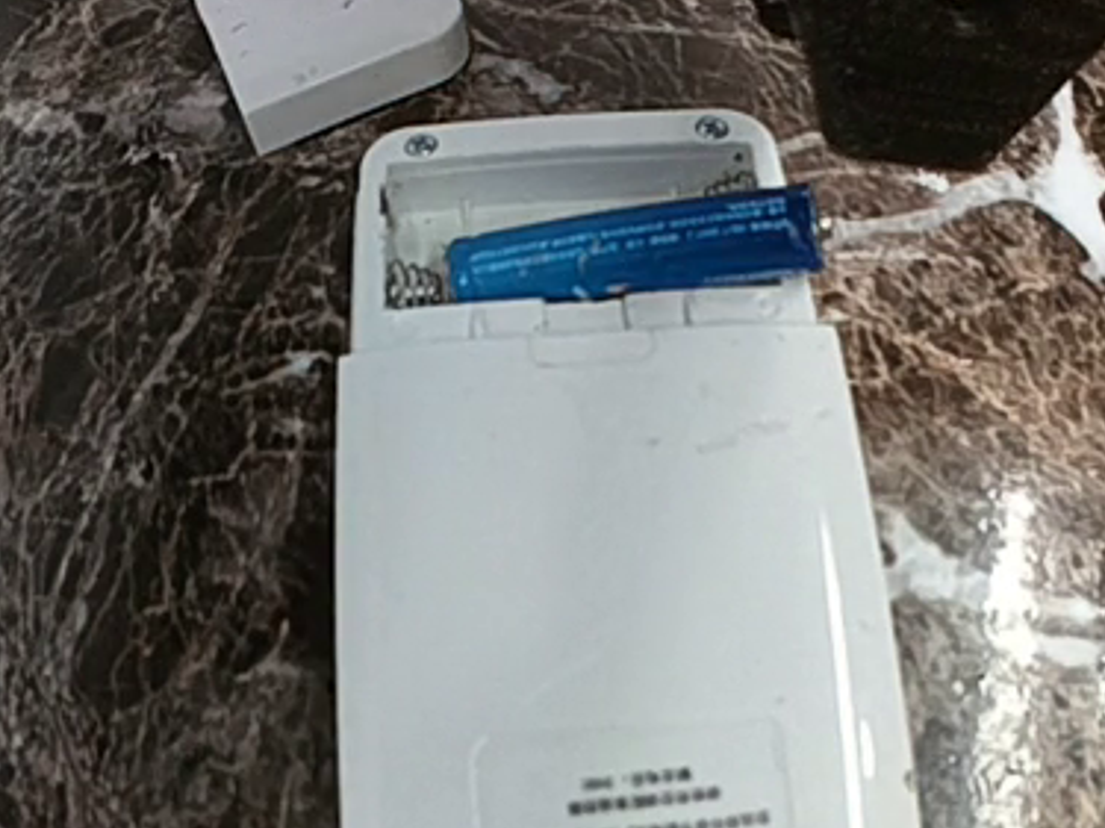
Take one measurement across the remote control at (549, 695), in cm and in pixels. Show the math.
Physical size ≈ 5.4 cm
Endpoints: (337, 708), (899, 674)
Size in pixels = √((899 − 337)² + (708 − 674)²) = 563 px
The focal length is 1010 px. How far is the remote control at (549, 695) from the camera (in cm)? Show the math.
Depth = focal length × physical size / size in pixels = 1010 × 5.4 / 563 = 9.7 cm
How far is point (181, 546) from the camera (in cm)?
11.5
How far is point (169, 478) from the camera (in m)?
0.118
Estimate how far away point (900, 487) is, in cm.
11.8
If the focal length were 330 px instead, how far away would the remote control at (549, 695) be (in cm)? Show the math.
Depth = focal length × physical size / size in pixels = 330 × 5.4 / 563 = 3.2 cm
